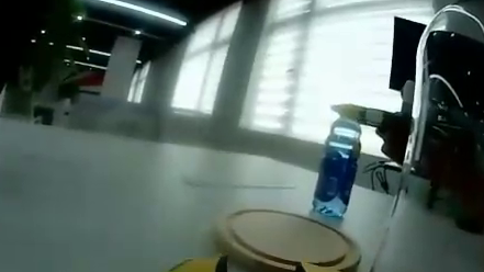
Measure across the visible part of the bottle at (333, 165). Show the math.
Actual size ~ 7.1 cm
Endpoints: (320, 163), (356, 171)
Size in the image = sqrt((356 - 320)**2 + (171 - 163)**2) = 37 px
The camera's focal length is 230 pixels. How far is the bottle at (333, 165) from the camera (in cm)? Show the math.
Depth = focal length * actual size / size in the image = 230 * 7.1 / 37 = 44.1 cm
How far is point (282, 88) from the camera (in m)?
2.058
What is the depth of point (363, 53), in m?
1.457
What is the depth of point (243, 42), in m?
2.632
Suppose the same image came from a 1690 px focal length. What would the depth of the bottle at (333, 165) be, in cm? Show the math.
Depth = focal length * actual size / size in the image = 1690 * 7.1 / 37 = 324.3 cm
